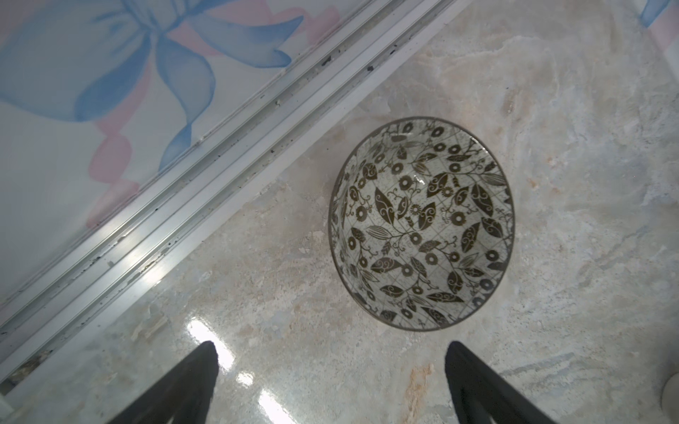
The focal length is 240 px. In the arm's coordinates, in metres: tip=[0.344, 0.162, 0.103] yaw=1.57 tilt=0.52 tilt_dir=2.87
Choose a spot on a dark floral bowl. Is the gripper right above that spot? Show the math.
Dark floral bowl: at (421, 223)
Where the gripper would land: (314, 291)
Gap right in the picture ≈ 0.082 m
Gap up in the picture ≈ 0.050 m
Picture right, in the arm's axes = (cos(yaw), sin(yaw)) = (cos(1.57), sin(1.57)) = (0.001, 1.000)
Picture up, in the arm's axes = (-sin(yaw), cos(yaw)) = (-1.000, 0.001)
Move = gap right × picture right + gap up × picture up = 0.082 × (0.001, 1.000) + 0.050 × (-1.000, 0.001) = (-0.050, 0.082) m
Goal = tip + move = (0.344, 0.162) + (-0.050, 0.082) = (0.294, 0.244) m
Distance to move = √((-0.050)² + 0.082²) = 0.096 m
Lined up (within 0.02 m)? 0.096 ≥ 0.02, so no
